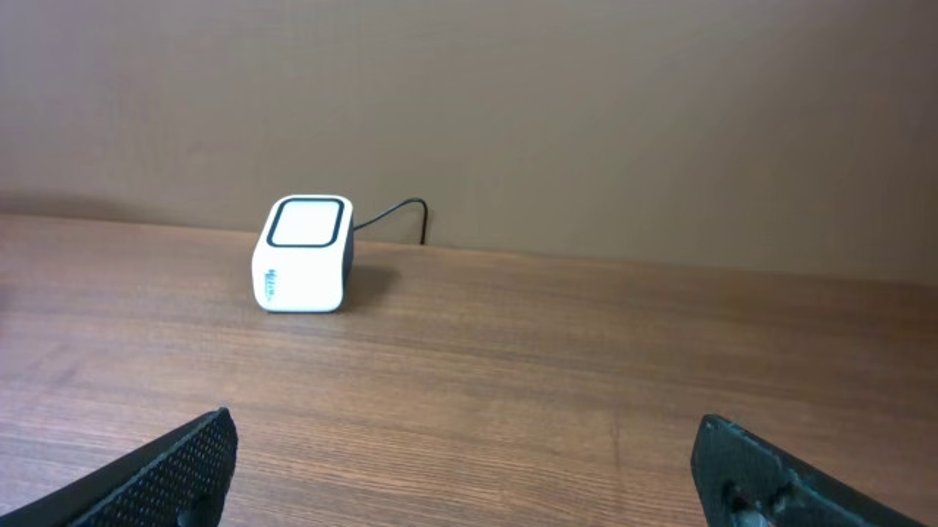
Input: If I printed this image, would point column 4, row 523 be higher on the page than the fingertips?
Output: No.
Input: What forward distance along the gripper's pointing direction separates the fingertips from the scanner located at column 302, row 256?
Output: Approx. 14.0 inches.
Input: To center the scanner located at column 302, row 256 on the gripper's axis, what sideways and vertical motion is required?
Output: 6.4 inches to the left, 4.7 inches down.
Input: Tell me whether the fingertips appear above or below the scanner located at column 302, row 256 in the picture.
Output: Below.
